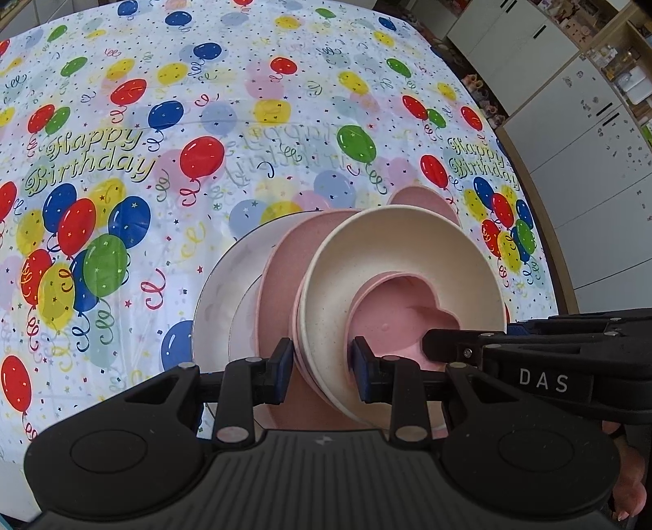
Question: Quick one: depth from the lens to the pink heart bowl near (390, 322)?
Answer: 16.3 cm.

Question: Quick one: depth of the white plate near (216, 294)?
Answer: 19.9 cm.

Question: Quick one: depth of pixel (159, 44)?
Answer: 28.7 cm.

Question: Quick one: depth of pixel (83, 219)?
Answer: 20.7 cm.

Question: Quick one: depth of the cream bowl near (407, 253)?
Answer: 16.5 cm.

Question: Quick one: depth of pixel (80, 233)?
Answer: 20.3 cm.

